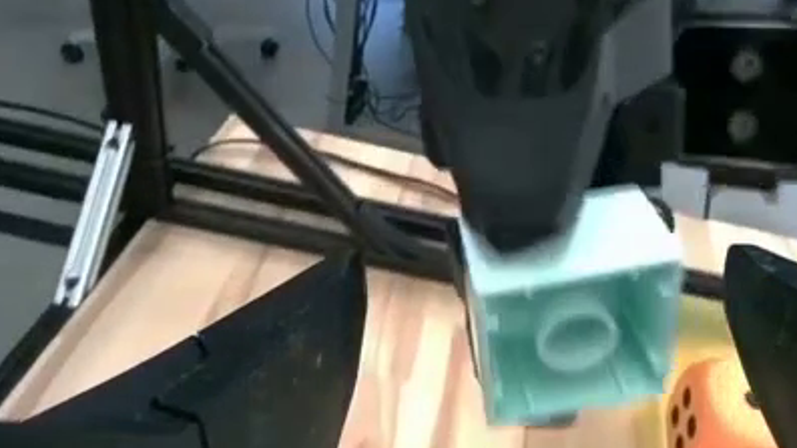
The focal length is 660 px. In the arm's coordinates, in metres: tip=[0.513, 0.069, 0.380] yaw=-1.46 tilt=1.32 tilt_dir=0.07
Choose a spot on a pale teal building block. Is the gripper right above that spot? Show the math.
Pale teal building block: pixel (575, 298)
Spot straight below the gripper: (560, 284)
Gap right in the image: about 0.000 m
Gap up in the image: about -0.009 m
Image right, in the arm's axes = (cos(yaw), sin(yaw)) = (cos(-1.46), sin(-1.46)) = (0.111, -0.994)
Image up, in the arm's axes = (-sin(yaw), cos(yaw)) = (0.994, 0.111)
Move = gap right * image right + gap up * image up = 0.000 * (0.111, -0.994) + (-0.009) * (0.994, 0.111) = (-0.009, -0.001) m
Goal = tip + move = (0.513, 0.069) + (-0.009, -0.001) = (0.504, 0.068) m
Length of the move = sqrt((-0.009)^2 + (-0.001)^2) = 0.009 m
Lined up (within 0.02 m)? 0.009 < 0.02, so yes
